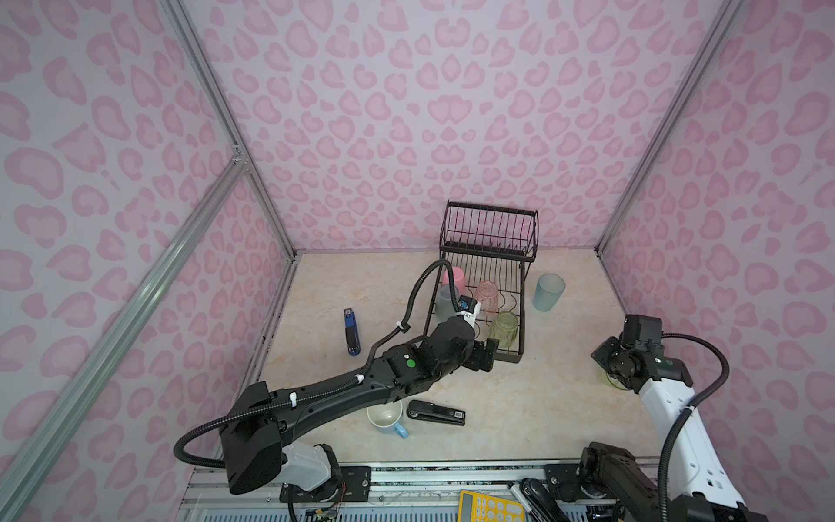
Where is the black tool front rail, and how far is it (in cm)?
(542, 501), 68.7 cm
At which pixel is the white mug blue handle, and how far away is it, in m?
(385, 419), 0.839 m
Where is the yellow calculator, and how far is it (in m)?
(469, 502), 0.709 m
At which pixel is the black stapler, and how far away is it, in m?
(417, 409), 0.806 m
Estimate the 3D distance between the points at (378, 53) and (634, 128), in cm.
72.9
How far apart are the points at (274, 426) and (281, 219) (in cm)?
89.8
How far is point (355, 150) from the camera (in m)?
0.97
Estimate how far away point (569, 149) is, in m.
0.97
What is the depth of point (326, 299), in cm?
109.4
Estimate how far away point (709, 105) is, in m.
0.79
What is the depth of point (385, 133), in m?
0.93
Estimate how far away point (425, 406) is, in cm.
81.5
